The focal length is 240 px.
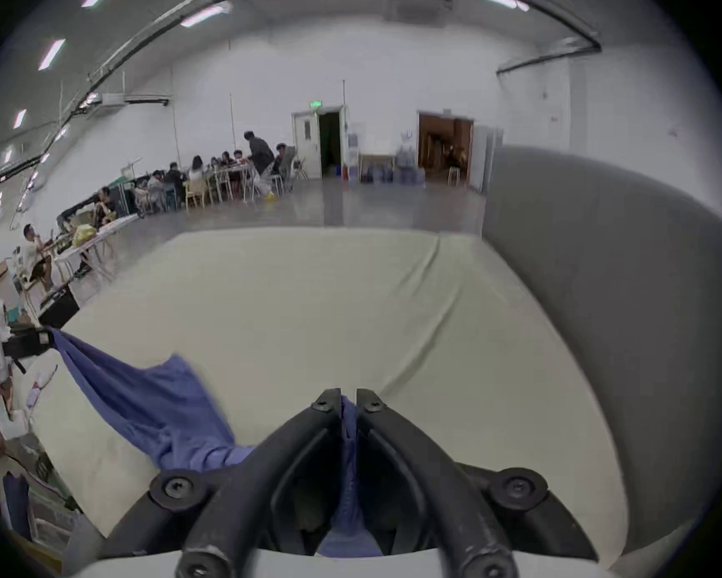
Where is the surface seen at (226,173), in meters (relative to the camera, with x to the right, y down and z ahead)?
(-2.921, -2.570, 4.263)

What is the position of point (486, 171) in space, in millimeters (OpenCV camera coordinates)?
(3364, -3094, 5232)

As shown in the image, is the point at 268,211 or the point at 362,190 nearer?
the point at 268,211

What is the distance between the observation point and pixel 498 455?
0.323m

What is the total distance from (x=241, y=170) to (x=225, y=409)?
5.232 m

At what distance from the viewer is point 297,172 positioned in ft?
19.054

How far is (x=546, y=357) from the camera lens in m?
0.502

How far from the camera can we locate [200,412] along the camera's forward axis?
0.352 meters

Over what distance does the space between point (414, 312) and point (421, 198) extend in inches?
176.56

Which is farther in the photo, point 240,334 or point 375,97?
point 375,97

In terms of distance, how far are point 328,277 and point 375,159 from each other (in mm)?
6011

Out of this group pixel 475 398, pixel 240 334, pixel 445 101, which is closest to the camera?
pixel 475 398

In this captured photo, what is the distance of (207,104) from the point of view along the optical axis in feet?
16.111

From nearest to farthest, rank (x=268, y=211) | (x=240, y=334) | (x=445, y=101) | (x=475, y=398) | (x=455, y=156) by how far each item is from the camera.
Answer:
(x=475, y=398), (x=240, y=334), (x=268, y=211), (x=445, y=101), (x=455, y=156)

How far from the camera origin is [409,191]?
203.96 inches

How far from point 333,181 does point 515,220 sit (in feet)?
20.136

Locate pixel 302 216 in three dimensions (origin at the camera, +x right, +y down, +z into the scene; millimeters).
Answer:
(-869, -1087, 3384)

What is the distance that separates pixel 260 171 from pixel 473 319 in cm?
485.8

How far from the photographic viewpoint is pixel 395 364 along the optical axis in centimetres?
51.9

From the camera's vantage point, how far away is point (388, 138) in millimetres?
5752

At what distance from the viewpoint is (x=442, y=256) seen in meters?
0.985

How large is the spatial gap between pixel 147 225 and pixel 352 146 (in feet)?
18.570

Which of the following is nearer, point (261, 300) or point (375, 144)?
point (261, 300)
